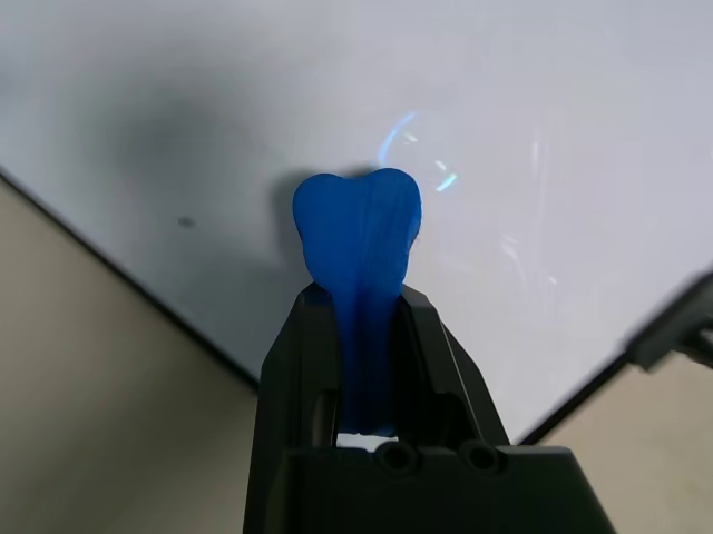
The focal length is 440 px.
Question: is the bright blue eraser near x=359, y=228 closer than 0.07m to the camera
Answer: no

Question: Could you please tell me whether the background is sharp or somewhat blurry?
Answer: Somewhat blurry

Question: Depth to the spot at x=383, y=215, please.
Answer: roughly 0.123m

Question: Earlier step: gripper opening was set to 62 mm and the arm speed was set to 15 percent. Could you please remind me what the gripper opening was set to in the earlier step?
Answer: 62 mm

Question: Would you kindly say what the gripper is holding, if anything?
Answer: A blue object with a two-lobed end

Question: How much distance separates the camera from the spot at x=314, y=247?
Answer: roughly 0.120m

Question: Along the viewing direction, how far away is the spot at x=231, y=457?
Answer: roughly 0.183m

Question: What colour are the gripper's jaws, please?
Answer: The gripper's jaws are black.

